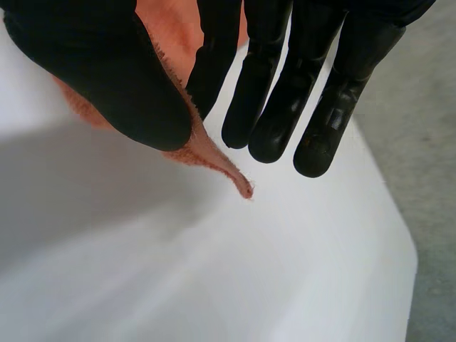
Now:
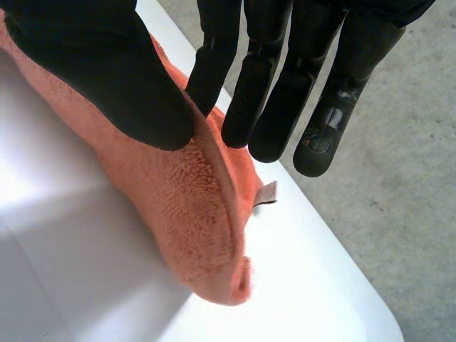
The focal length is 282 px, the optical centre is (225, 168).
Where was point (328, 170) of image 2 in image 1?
[386, 98]
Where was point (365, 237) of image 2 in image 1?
[407, 171]
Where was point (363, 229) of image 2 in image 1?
[407, 162]
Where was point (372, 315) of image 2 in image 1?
[392, 238]
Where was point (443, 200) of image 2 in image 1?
out of view
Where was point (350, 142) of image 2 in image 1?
[420, 70]
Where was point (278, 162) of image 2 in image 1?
hidden
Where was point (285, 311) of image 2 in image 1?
[310, 212]
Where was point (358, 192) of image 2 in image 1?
[412, 125]
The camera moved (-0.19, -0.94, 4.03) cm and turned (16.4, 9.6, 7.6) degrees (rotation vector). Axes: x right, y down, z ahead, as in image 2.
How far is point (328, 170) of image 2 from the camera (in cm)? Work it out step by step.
Same point in image 1: (386, 98)
Lens distortion: small
With the camera's turn undone = (386, 98) rotated by (-16.4, -9.6, -7.6) degrees = (320, 167)
Shift in x = 320 - 328 = -8 px, too small to triangulate
Depth ≈ 60.5 cm
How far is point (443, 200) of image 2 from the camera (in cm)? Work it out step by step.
Same point in image 1: out of view, so can't triangulate
Depth ≈ 52.5 cm
